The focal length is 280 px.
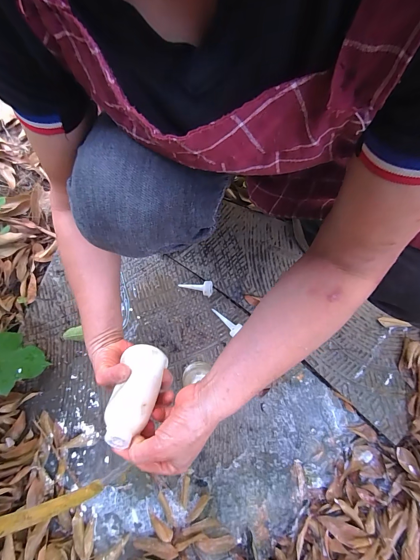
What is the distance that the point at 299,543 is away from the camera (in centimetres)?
49.0

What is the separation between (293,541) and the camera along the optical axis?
50.4 cm

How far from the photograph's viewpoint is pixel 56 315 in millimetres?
561

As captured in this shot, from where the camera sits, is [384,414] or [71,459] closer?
[71,459]

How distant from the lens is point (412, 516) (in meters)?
0.510

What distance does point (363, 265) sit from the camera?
0.262m

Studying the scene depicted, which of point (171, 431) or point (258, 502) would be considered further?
point (258, 502)

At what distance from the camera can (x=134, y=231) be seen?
0.762 feet

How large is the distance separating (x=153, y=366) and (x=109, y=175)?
221 mm

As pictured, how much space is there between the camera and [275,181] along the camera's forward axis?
1.308 feet

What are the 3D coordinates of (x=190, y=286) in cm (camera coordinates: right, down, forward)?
(-4.2, 1.3, 57.6)

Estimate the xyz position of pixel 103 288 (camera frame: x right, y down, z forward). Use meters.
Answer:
(-0.148, 0.012, 0.379)

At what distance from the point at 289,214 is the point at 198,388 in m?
0.242

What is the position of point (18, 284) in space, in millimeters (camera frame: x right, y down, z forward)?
(-410, 11, 579)

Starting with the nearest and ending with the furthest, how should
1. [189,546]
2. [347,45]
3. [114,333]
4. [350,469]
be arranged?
1. [347,45]
2. [114,333]
3. [189,546]
4. [350,469]

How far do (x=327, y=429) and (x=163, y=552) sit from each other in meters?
0.361

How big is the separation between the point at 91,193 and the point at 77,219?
3.5cm

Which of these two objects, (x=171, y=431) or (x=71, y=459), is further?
(x=71, y=459)

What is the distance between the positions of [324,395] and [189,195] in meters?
0.493

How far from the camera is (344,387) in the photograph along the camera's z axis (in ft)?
1.845

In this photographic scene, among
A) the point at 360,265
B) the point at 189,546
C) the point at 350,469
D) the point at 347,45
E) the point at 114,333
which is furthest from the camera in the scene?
the point at 350,469

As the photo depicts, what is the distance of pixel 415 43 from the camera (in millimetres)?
115

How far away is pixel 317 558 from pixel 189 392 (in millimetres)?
462
